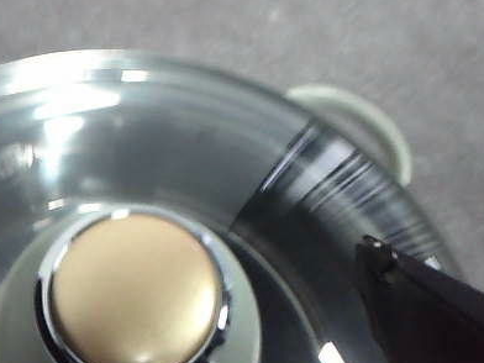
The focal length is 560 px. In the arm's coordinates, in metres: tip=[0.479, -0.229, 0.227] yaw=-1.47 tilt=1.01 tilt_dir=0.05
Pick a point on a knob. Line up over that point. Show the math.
Knob: at (129, 298)
Going straight down, the gripper lands at: (169, 257)
Offset right in the picture ≈ -0.009 m
Offset up in the picture ≈ -0.010 m
Picture right, in the arm's axes = (cos(yaw), sin(yaw)) = (cos(-1.47), sin(-1.47)) = (0.101, -0.995)
Picture up, in the arm's axes = (-sin(yaw), cos(yaw)) = (0.995, 0.101)
Move = offset right × picture right + offset up × picture up = -0.009 × (0.101, -0.995) + (-0.010) × (0.995, 0.101) = (-0.011, 0.008) m
Goal = tip + move = (0.479, -0.229) + (-0.011, 0.008) = (0.468, -0.221) m
Length of the move = √((-0.011)² + 0.008²) = 0.014 m
Lined up already (within 0.02 m)? 0.014 < 0.02, so yes
